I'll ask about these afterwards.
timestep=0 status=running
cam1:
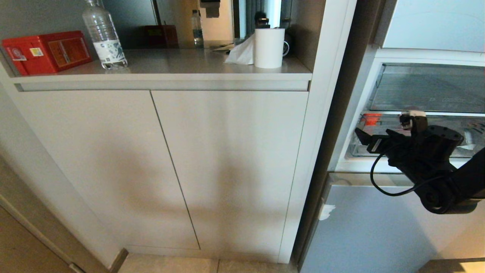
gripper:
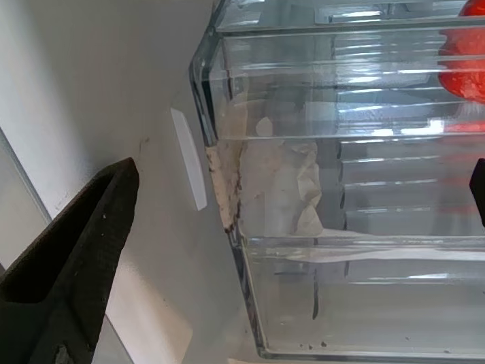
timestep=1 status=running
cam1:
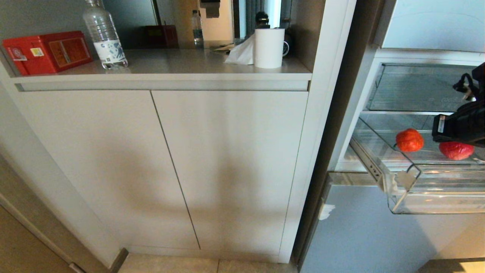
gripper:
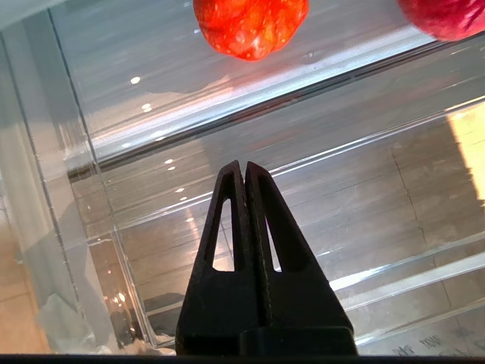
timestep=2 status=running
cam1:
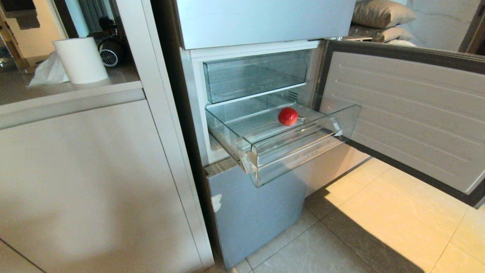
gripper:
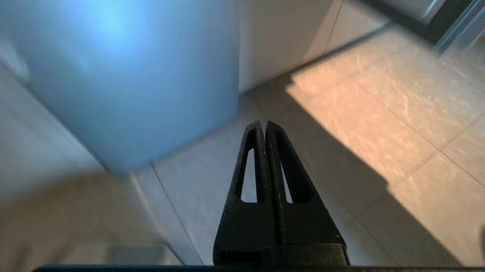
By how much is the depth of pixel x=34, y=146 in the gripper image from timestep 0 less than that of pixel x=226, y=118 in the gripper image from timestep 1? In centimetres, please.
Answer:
20.0
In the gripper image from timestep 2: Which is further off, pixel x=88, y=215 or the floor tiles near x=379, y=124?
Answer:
floor tiles near x=379, y=124
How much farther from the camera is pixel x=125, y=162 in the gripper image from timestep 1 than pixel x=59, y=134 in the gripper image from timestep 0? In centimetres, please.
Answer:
20.3
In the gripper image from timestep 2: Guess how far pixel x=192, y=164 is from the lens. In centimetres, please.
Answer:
109.3
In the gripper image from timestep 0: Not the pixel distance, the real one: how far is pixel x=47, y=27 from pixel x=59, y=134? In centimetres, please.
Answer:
2.5
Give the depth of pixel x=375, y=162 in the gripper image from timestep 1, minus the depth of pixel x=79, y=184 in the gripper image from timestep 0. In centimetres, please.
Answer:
20.7
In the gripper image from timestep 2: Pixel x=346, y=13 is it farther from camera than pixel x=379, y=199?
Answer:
yes
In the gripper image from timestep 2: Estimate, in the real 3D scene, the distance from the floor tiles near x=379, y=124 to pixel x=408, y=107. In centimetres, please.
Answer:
22.3
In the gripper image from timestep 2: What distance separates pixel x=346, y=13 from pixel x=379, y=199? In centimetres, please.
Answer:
90.2
